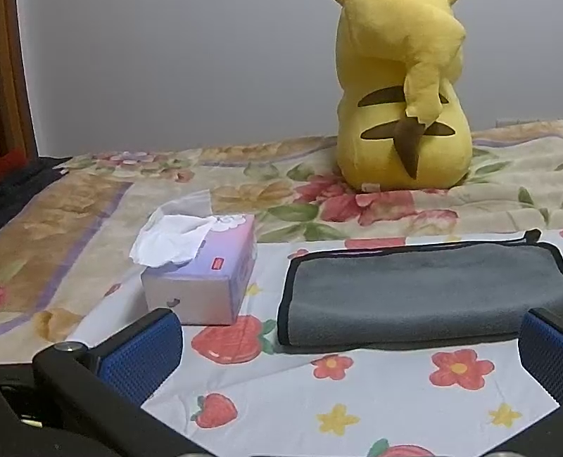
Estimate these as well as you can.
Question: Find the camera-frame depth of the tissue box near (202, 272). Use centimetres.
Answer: 49.8

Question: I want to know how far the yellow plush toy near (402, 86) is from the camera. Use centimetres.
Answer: 81.3

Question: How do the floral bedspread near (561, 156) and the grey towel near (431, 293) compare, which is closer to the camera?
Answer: grey towel

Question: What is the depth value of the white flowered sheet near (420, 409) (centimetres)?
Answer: 37.5

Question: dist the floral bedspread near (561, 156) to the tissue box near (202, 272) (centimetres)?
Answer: 79.4

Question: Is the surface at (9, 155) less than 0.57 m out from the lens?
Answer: no

